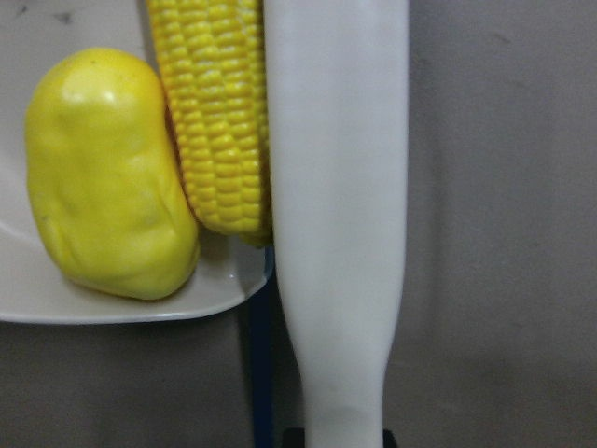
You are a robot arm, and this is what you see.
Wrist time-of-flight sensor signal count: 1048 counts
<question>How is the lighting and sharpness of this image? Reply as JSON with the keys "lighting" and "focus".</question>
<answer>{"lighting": "dim", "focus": "slightly soft"}</answer>
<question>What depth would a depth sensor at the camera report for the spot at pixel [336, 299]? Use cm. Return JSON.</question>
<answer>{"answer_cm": 11.2}</answer>
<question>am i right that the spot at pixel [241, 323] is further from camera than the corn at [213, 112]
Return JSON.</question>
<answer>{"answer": true}</answer>
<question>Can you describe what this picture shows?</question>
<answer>A long, smooth white object extends down the picture in front of a gray surface, next to a white dish holding a yellow ear of corn and a lumpy yellow object.</answer>
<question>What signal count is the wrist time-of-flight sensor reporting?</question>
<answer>1048 counts</answer>
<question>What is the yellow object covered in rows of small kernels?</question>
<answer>It is an ear of corn, possibly a toy one.</answer>
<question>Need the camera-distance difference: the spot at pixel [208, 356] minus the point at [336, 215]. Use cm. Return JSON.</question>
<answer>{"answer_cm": 10.5}</answer>
